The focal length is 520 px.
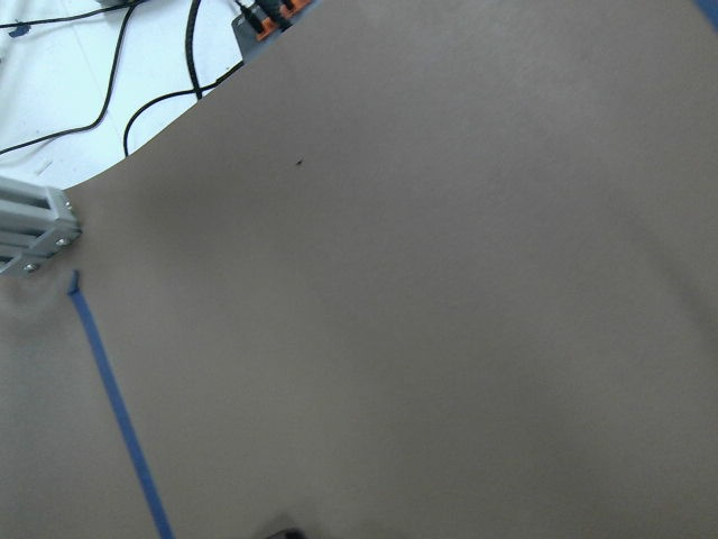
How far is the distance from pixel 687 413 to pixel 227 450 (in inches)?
9.67

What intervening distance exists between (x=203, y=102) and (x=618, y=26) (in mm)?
248

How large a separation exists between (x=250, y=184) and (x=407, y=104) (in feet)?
0.354

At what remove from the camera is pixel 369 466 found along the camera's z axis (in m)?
0.281

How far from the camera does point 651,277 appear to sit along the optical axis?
24.6 centimetres

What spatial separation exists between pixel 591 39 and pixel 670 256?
11.7 centimetres

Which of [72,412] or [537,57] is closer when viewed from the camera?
[537,57]

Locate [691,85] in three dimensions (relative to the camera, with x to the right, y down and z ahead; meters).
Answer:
(0.159, -0.087, 0.248)

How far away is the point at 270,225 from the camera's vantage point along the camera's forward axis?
0.317m

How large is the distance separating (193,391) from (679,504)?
0.873ft

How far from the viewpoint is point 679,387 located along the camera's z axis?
0.238 m

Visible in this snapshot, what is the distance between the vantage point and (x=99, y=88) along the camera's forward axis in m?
0.516

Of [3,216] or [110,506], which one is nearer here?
[3,216]

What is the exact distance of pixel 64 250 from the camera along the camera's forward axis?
0.367 m

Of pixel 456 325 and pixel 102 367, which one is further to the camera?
pixel 102 367

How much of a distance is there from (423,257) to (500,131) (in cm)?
7.8

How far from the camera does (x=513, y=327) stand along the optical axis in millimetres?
264

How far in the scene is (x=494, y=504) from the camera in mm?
257

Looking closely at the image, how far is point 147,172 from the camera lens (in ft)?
1.152

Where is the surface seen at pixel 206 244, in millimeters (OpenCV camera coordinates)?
(-98, -15, 330)

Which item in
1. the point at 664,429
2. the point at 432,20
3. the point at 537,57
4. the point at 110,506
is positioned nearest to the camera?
the point at 664,429

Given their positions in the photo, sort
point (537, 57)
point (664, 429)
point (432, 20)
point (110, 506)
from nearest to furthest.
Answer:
point (664, 429)
point (537, 57)
point (432, 20)
point (110, 506)

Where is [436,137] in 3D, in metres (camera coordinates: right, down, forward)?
(0.042, -0.072, 0.288)
